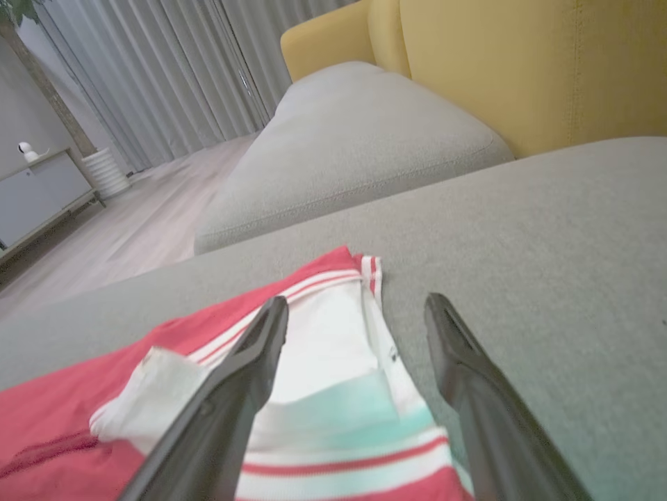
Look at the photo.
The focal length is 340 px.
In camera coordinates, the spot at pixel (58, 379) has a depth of 237 mm.
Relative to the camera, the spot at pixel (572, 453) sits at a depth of 114 mm.
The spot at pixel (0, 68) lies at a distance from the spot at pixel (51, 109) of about 410 mm.
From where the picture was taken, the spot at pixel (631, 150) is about 306 mm away.
